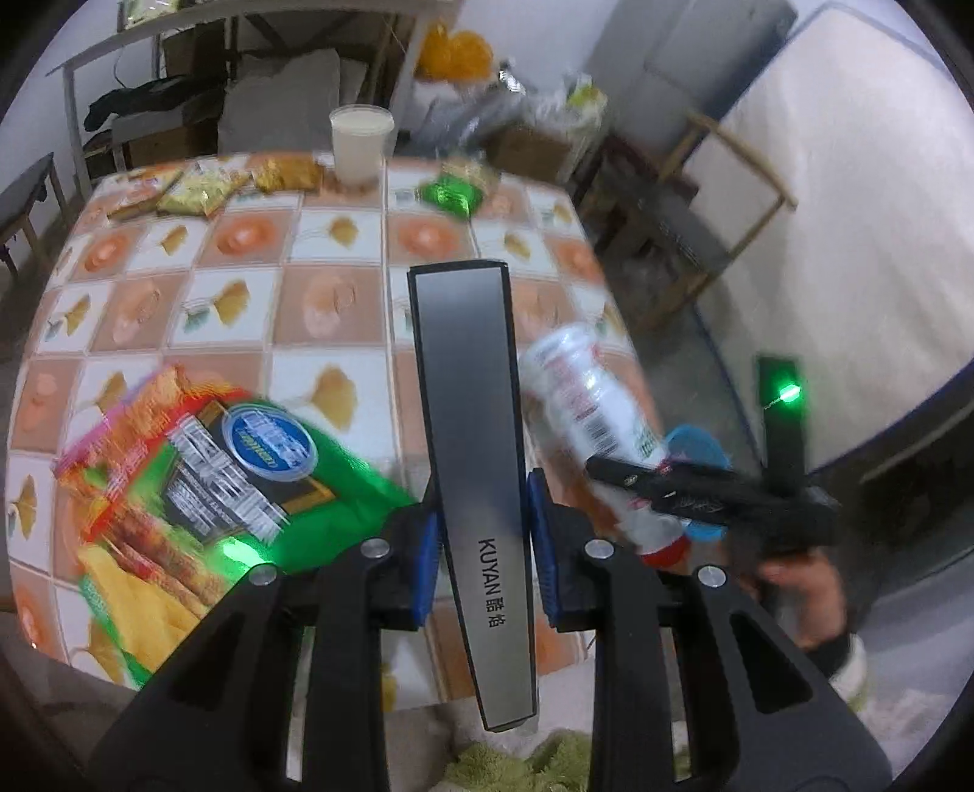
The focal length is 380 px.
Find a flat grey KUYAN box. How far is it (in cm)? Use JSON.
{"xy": [472, 427], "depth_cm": 9.3}
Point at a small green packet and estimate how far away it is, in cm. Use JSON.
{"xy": [454, 192], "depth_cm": 40.9}
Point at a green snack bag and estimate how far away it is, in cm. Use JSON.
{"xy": [244, 463], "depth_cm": 16.4}
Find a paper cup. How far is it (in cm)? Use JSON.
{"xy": [361, 144], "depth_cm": 33.8}
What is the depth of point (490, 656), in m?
0.114
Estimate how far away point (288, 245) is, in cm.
31.5
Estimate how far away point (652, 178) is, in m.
1.018
